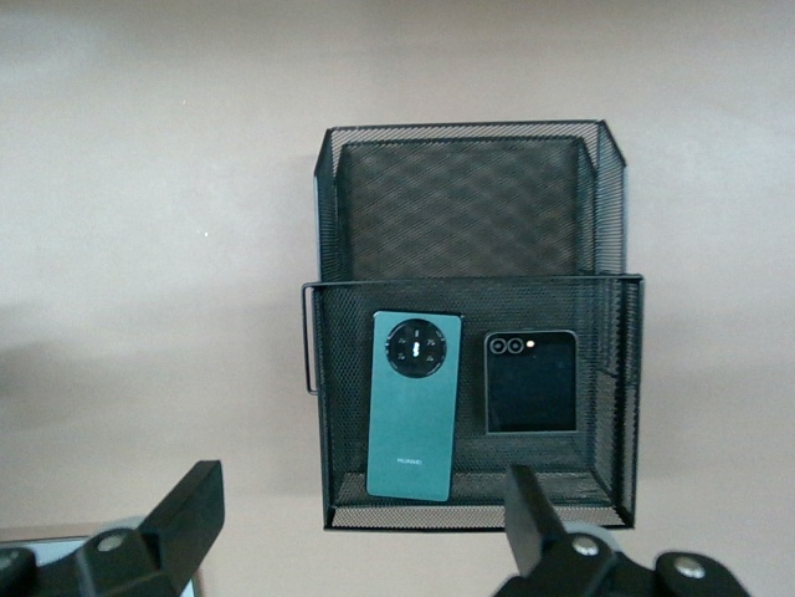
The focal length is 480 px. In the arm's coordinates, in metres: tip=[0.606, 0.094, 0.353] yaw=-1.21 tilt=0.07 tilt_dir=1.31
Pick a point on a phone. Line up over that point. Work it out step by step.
Phone: pixel (415, 345)
Going straight down, the gripper lands at: (400, 355)
Gap right in the image ≈ 0.012 m
Gap up in the image ≈ 0.008 m
Image right, in the arm's axes = (cos(yaw), sin(yaw)) = (cos(-1.21), sin(-1.21)) = (0.353, -0.936)
Image up, in the arm's axes = (-sin(yaw), cos(yaw)) = (0.936, 0.353)
Move = gap right · image right + gap up · image up = 0.012 · (0.353, -0.936) + 0.008 · (0.936, 0.353) = (0.012, -0.008) m
New position = tip + move = (0.606, 0.094) + (0.012, -0.008) = (0.618, 0.086) m
Length of the move = √(0.012² + (-0.008)²) = 0.014 m
Lined up before moving (within 0.02 m)? 0.014 < 0.02, so yes
